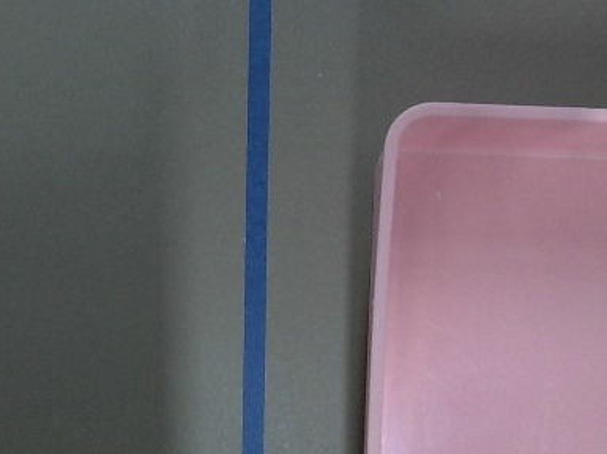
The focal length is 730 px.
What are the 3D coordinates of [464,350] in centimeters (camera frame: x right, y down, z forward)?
(7.3, 5.6, 33.3)

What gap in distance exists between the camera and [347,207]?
33.2 cm

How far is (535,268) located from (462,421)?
7.7 centimetres

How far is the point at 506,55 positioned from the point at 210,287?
17.0cm

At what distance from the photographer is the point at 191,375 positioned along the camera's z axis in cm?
33.6

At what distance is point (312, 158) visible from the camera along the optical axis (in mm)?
330

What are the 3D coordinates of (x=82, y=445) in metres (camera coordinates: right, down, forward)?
(-0.102, 0.101, 0.337)

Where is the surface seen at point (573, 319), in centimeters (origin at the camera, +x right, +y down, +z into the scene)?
(12.1, 4.1, 33.3)

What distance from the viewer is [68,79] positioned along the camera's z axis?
32.6 cm

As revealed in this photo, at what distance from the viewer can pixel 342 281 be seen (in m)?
0.33

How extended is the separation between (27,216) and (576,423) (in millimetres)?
267

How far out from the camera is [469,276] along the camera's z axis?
331 millimetres

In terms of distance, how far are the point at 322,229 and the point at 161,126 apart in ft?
0.28

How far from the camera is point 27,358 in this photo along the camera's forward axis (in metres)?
0.33

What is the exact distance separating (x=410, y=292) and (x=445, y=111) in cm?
12.4

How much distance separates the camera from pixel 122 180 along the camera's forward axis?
0.33 metres

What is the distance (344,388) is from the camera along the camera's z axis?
337 mm

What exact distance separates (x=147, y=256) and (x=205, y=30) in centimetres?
10.6
